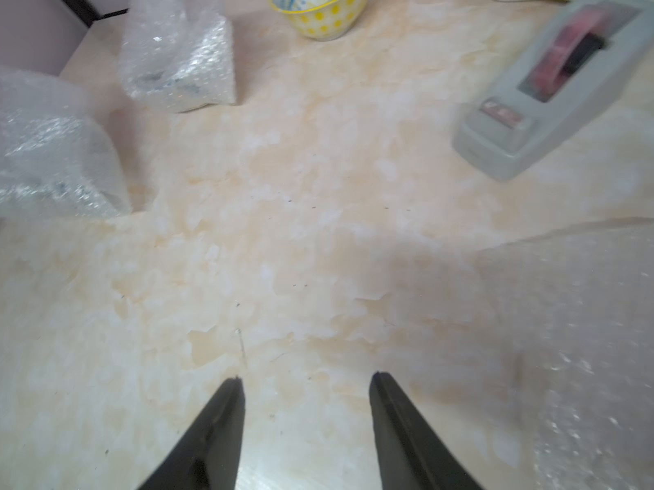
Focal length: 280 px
Prompt: What's the straight-line gap from fingertip to the yellow-centred bowl at pixel 326,21?
Response: 33.6 centimeters

Prompt: I need to center on the bubble wrap sheet at pixel 601,295. Shift left or right?
Response: right

Prompt: How far forward is the bubble wrap sheet at pixel 601,295, measured from the fingertips along where the gripper points?
Response: 7.3 centimeters

